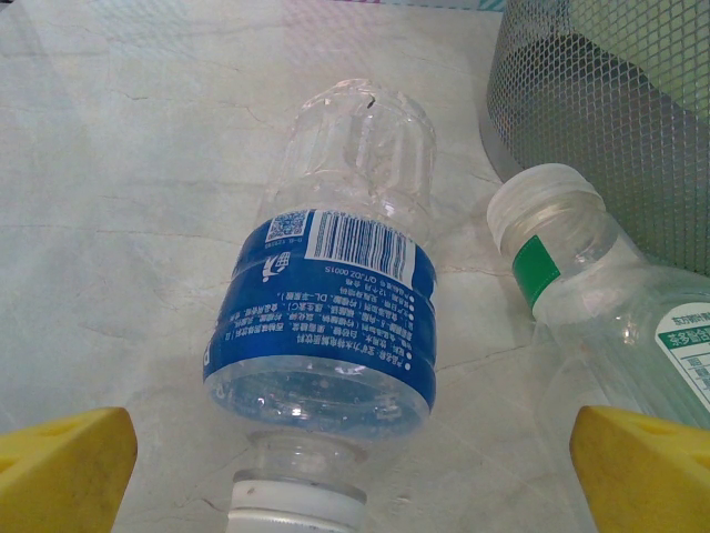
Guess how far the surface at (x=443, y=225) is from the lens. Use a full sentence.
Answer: Looking through the camera, the surface at (x=443, y=225) is about 20.6 centimetres away.
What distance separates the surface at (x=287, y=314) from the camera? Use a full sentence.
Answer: The z-distance from the camera to the surface at (x=287, y=314) is 10.0 centimetres.
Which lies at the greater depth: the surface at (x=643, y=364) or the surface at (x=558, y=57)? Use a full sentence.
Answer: Given the surface at (x=643, y=364) and the surface at (x=558, y=57), the farther one from the lens is the surface at (x=558, y=57).
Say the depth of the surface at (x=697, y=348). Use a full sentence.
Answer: From where the picture was taken, the surface at (x=697, y=348) is about 10.3 centimetres away.
